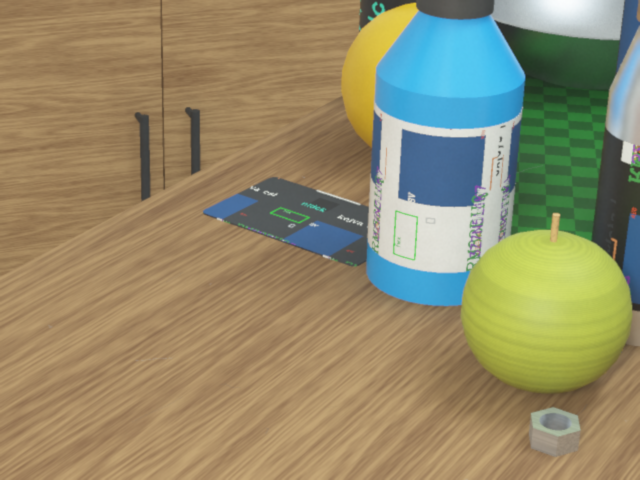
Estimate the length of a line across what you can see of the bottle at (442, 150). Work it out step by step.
Actual span ~ 5.7 cm
Edges: (372, 147), (517, 155)
Apparent span = sqrt((517 - 372)**2 + (155 - 147)**2) = 145 px
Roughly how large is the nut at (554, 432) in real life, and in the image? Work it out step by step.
Actual span ~ 1.7 cm
Edges: (529, 432), (579, 432)
Apparent span = 579 - 529 = 50 px
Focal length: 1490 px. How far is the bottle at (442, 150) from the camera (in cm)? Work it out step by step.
Depth = focal length * actual span / apparent span = 1490 * 5.7 / 145 = 58.6 cm
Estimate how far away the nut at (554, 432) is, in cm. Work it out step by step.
Depth = focal length * actual span / apparent span = 1490 * 1.7 / 50 = 50.7 cm
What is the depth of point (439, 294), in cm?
59.6
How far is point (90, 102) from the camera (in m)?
1.683
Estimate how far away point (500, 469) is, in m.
0.496
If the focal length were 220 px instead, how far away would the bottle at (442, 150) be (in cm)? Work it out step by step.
Depth = focal length * actual span / apparent span = 220 * 5.7 / 145 = 8.6 cm
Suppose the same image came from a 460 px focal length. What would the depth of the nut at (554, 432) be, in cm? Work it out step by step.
Depth = focal length * actual span / apparent span = 460 * 1.7 / 50 = 15.6 cm
